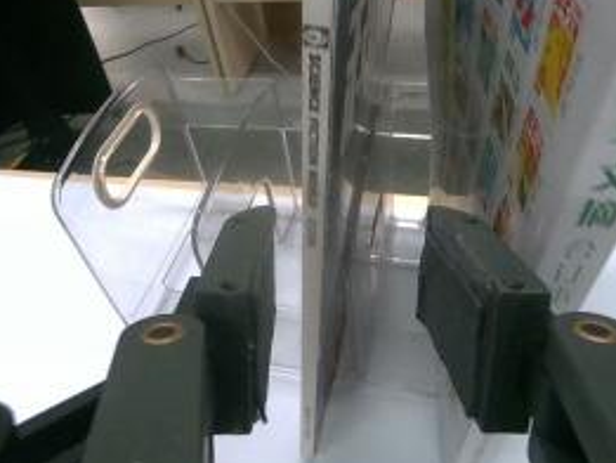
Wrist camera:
Question: Which sits in front relative to the camera, point x=364, y=364 or the thicker book at x=560, y=107?
Answer: the thicker book at x=560, y=107

Question: From where the camera sits, does point x=189, y=34 lie nearer than point x=12, y=79? Return a boolean.
Answer: false

Question: Estimate the true distance between point x=364, y=364 and the thicker book at x=560, y=107.
Answer: 0.233 m

